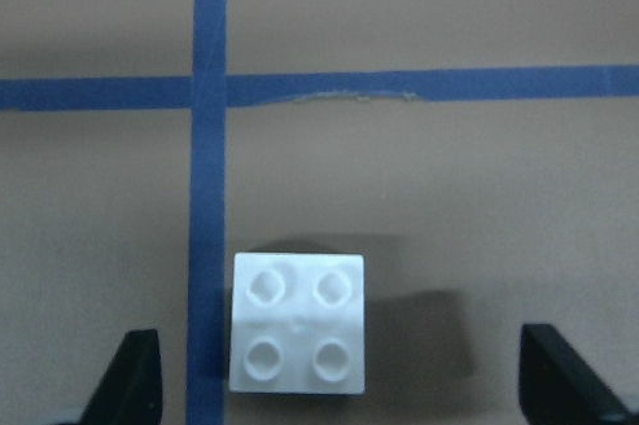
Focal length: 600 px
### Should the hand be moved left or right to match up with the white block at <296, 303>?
left

